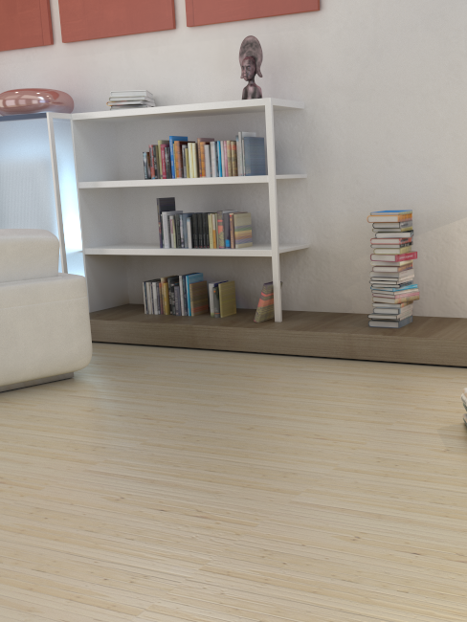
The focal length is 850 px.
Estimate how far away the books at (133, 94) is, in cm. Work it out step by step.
Edges: (109, 95), (153, 95)
True span ≈ 30.1 cm
Span in the image = 153 - 109 = 44 px
Depth = focal length × true span / span in the image = 850 × 30.1 / 44 = 581.5 cm
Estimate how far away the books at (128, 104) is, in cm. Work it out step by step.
Edges: (106, 104), (155, 104)
True span ≈ 34.2 cm
Span in the image = 155 - 106 = 49 px
Depth = focal length × true span / span in the image = 850 × 34.2 / 49 = 593.3 cm
